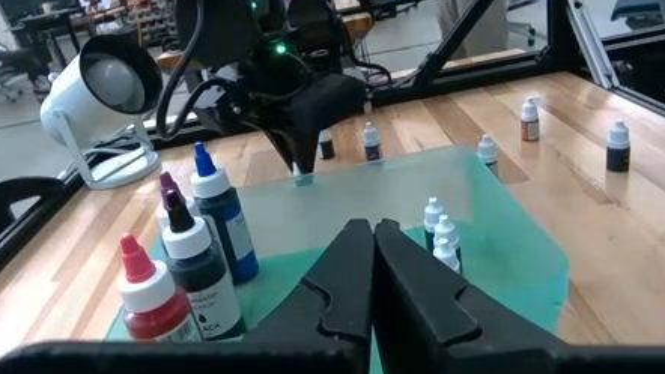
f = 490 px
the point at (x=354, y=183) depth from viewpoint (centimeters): 42.2
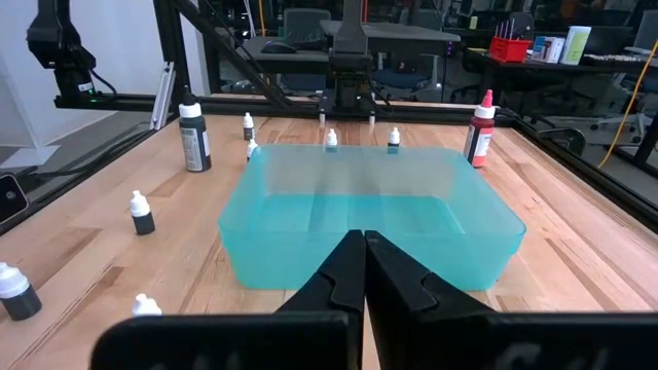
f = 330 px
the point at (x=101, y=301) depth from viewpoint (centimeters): 27.6
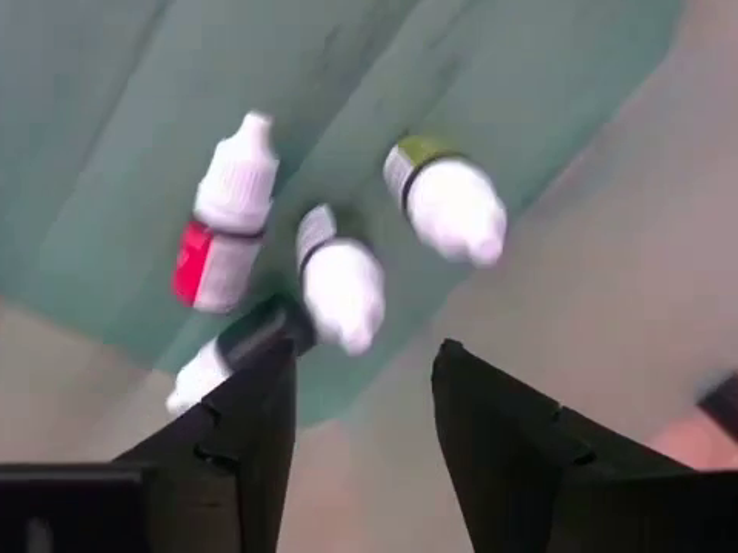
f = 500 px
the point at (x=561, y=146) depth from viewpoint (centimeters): 13.6
